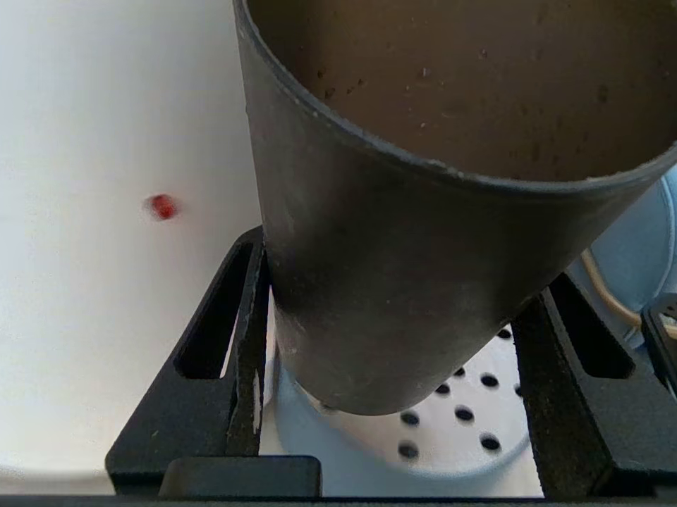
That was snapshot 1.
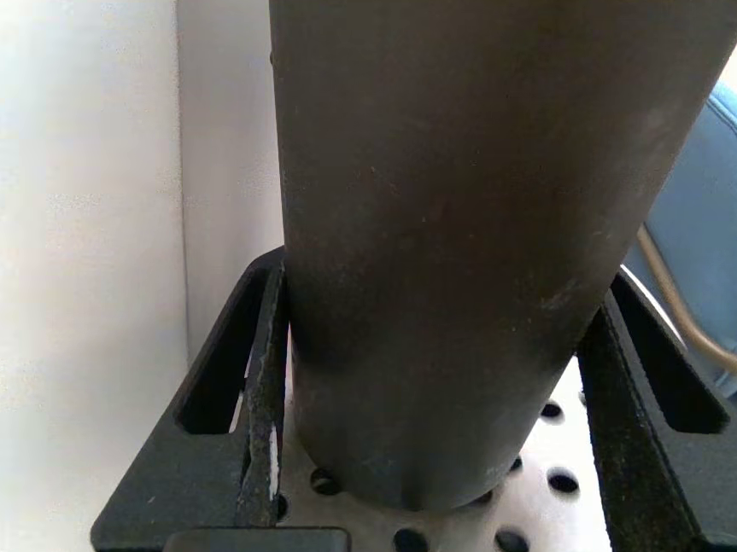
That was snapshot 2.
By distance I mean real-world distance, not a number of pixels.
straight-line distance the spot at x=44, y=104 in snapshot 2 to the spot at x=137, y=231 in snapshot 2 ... 2.7 centimeters
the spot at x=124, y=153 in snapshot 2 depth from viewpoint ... 8.6 centimeters
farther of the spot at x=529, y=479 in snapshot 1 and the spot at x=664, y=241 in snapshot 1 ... the spot at x=664, y=241 in snapshot 1
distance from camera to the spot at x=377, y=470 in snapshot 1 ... 18.7 centimeters
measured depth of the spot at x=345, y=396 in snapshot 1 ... 16.0 centimeters
